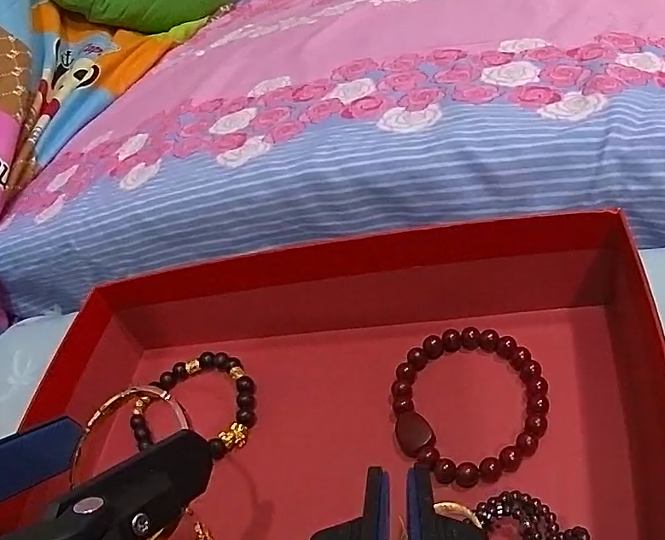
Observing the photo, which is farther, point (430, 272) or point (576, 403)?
point (430, 272)

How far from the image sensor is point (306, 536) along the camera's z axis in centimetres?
16.7

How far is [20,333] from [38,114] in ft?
0.987

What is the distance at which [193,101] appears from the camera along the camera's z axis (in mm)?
453

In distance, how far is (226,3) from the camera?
2.597ft

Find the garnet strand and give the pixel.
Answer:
[523,531]

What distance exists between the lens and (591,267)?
18.4 centimetres

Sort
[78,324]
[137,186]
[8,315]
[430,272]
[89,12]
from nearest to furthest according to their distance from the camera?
1. [430,272]
2. [78,324]
3. [137,186]
4. [8,315]
5. [89,12]

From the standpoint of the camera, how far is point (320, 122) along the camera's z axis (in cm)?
33.0

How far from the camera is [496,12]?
1.366ft

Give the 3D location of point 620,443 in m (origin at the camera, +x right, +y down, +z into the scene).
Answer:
(0.095, 0.056, 0.150)

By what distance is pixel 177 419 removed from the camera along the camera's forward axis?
22.9cm

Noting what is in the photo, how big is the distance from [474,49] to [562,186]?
6.65 inches

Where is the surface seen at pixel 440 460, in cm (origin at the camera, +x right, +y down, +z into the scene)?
(3.6, 6.4, 16.7)

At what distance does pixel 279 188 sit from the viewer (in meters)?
0.295

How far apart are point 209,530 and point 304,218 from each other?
0.173m

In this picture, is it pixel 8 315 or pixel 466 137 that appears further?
pixel 8 315

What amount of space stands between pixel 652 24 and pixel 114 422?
0.455m
